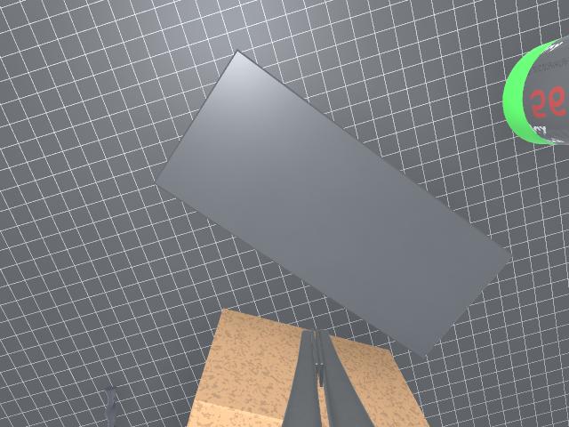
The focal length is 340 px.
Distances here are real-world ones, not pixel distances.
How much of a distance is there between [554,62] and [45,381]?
1.062 feet

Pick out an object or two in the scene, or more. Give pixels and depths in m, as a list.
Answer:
- box (328, 208): 0.155 m

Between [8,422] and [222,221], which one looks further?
[8,422]

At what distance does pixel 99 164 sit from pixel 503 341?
0.861ft

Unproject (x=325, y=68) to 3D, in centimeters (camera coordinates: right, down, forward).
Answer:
(2.1, -7.5, 17.4)

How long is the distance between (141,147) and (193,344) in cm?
12.1

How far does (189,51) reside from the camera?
17.1cm

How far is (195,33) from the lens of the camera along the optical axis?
0.169 m

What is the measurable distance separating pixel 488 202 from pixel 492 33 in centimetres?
8.9

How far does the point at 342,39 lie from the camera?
172mm

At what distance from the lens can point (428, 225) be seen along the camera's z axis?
0.518 feet

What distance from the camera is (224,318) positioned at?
192 mm

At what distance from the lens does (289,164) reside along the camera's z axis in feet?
0.492

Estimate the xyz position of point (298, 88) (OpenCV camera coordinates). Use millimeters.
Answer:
(7, -65, 176)

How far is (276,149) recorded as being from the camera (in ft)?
0.487

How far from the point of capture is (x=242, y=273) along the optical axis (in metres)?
0.198

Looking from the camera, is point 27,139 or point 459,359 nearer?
point 27,139
